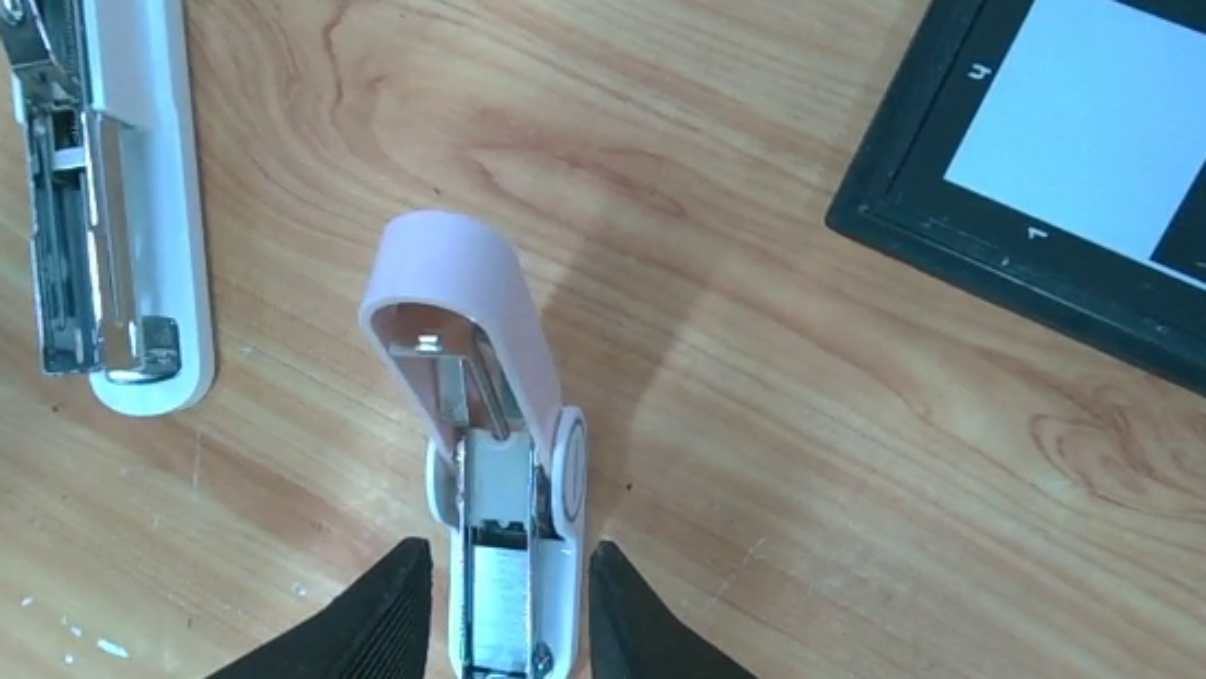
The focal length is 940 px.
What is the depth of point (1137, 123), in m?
0.154
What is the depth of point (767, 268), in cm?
18.9
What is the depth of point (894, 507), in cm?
18.8
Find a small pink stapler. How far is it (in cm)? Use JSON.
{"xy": [447, 309], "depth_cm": 14.0}
